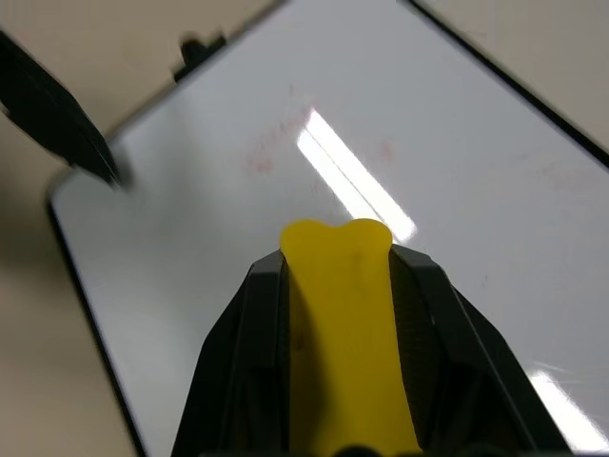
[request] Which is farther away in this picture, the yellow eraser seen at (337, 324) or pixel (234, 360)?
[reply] The yellow eraser seen at (337, 324).
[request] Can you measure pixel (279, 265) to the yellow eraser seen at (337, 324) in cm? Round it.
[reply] ~2 centimeters.
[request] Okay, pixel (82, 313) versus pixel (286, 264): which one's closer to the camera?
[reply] Pixel (286, 264).
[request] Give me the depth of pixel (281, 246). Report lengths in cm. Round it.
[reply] ~10 centimeters.
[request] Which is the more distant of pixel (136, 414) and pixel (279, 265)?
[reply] Pixel (136, 414).
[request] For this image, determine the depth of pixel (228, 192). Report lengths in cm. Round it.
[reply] ~16 centimeters.
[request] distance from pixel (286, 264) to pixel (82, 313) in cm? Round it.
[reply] ~12 centimeters.
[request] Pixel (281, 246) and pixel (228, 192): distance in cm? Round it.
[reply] ~7 centimeters.
